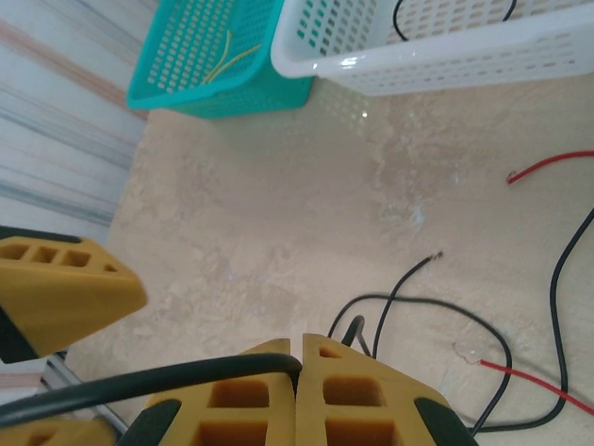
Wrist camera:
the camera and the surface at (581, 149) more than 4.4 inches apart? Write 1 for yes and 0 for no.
1

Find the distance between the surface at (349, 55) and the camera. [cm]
about 26.2 centimetres

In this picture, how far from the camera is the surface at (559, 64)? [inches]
about 9.6 inches

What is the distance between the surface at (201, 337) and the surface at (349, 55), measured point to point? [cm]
about 33.5 centimetres

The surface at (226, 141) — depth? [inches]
about 19.9 inches

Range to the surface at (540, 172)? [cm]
about 26.4 centimetres

